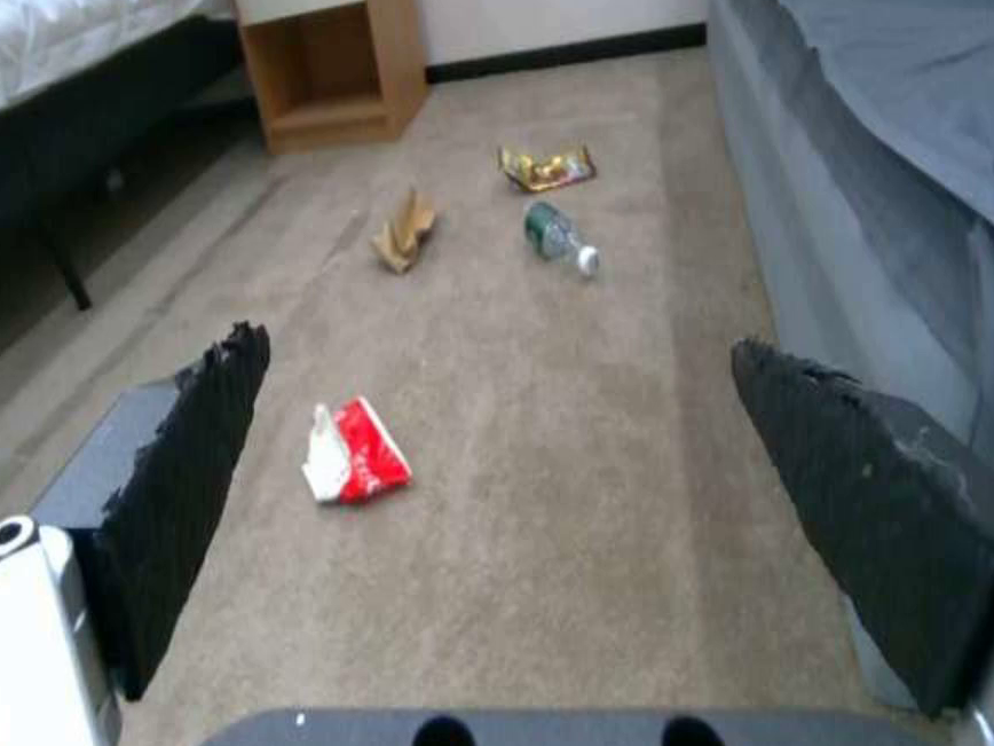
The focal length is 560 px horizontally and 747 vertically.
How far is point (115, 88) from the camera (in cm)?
121.4
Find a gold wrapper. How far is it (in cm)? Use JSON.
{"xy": [559, 171], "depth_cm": 115.9}
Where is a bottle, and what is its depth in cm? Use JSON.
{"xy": [554, 236], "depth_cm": 92.3}
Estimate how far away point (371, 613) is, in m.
0.567
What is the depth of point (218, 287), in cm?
112.6
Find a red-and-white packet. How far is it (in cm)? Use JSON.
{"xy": [356, 463], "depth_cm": 67.7}
